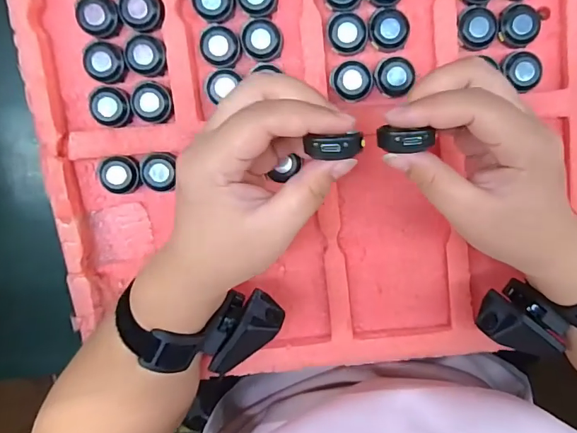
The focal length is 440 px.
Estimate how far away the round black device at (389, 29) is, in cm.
31.7
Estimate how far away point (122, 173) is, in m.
0.319
